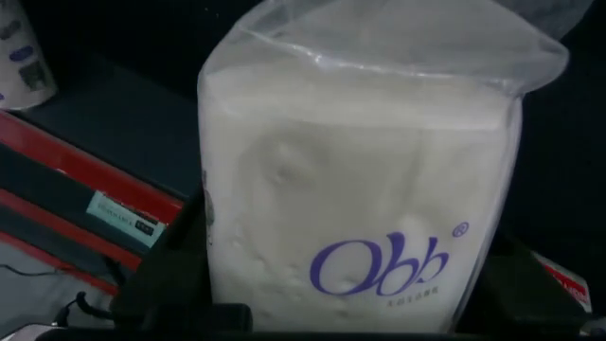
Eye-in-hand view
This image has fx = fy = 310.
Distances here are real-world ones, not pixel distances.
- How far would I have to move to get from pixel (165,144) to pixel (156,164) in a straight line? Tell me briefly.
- Straight-line distance, pixel (165,144) to pixel (156,164): 1.2 inches.
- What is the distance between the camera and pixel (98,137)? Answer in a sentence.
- The image puts pixel (98,137) at a depth of 14.7 inches.
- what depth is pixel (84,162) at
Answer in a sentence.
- Pixel (84,162) is at a depth of 14.3 inches.
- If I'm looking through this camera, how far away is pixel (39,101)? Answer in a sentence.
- In this image, the depth of pixel (39,101) is roughly 14.6 inches.
